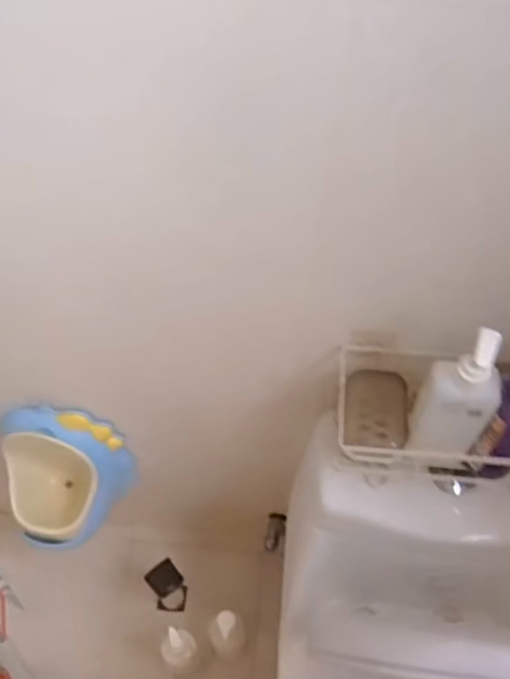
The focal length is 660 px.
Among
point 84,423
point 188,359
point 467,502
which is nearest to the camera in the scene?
point 467,502

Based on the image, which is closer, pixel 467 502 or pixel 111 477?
pixel 467 502

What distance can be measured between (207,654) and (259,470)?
38.6 centimetres

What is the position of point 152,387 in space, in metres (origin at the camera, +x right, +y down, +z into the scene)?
(-0.195, 0.095, 1.250)

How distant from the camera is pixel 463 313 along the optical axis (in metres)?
0.887

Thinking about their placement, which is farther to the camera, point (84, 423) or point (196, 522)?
point (196, 522)

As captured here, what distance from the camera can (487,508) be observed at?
33.98 inches

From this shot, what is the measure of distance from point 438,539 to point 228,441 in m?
0.501

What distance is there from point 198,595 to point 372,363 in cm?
71.4

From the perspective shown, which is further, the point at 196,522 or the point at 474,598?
the point at 196,522

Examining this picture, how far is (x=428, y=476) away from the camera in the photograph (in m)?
0.850

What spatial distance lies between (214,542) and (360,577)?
0.454m

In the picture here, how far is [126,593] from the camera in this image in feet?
4.193

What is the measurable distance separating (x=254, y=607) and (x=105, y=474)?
0.443m

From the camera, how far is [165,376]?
1.233 m

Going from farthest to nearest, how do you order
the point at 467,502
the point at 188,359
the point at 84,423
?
the point at 188,359, the point at 84,423, the point at 467,502

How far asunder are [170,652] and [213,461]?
1.215 feet

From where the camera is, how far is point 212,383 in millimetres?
1238

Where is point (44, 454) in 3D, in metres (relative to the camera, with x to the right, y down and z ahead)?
(-0.366, 0.202, 1.127)

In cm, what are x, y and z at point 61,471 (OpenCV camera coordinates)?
(-34.8, 23.9, 116.0)

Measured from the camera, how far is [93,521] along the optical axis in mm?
1111

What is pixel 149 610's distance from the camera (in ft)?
4.209

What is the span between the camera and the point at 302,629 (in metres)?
0.920
